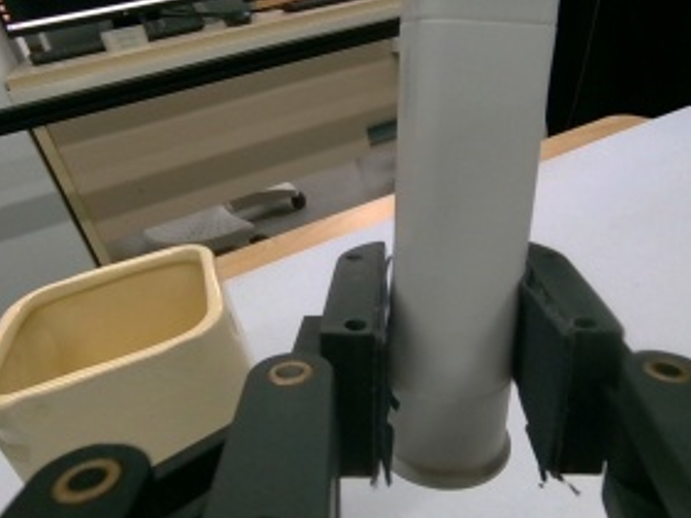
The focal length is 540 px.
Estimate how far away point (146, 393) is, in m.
0.173
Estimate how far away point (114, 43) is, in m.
1.287
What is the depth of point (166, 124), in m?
1.315
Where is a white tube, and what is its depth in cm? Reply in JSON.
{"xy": [477, 28], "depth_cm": 7.7}
